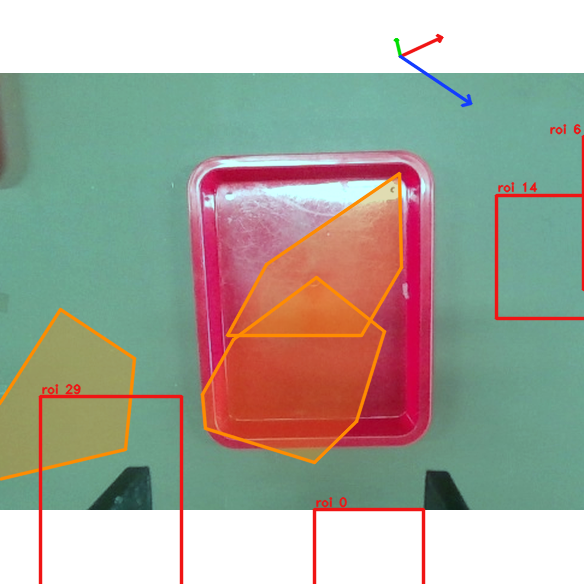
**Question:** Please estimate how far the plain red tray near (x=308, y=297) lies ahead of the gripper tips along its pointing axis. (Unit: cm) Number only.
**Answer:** 39.4

